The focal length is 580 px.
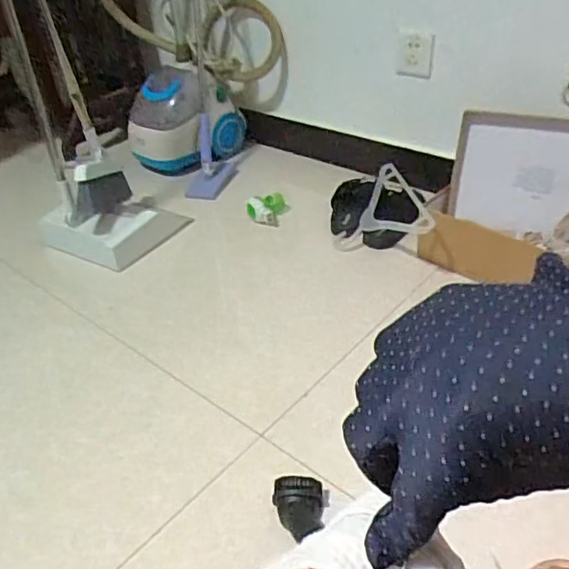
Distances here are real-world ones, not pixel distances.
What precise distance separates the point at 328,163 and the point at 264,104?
0.830 feet

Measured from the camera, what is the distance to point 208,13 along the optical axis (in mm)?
1545

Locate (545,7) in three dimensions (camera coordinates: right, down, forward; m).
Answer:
(0.568, -0.604, 1.270)

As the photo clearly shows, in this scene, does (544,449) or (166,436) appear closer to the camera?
(544,449)

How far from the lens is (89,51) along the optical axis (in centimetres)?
168.0

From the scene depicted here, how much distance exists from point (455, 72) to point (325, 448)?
1033 mm

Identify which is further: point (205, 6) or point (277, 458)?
point (205, 6)

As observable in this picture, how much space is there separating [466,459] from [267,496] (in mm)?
658

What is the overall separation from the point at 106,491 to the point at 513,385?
766 millimetres

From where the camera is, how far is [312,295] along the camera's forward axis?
118.1 cm

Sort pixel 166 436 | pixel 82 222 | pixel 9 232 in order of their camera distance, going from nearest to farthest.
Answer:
pixel 166 436 < pixel 82 222 < pixel 9 232

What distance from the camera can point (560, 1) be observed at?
1255mm

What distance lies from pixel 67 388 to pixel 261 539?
0.44m

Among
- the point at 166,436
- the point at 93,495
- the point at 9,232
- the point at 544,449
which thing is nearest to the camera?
the point at 544,449

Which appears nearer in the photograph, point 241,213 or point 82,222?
point 82,222

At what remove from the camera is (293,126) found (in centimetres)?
171.3

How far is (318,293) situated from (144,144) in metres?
0.77

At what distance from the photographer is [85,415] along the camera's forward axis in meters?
0.95

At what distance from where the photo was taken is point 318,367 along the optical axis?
1010mm

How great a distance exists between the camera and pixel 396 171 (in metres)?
1.46

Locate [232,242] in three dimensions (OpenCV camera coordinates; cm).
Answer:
(-11.8, -9.7, 133.6)

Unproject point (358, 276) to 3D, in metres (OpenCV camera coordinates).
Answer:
(0.158, -0.017, 1.240)

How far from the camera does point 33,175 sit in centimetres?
162.3
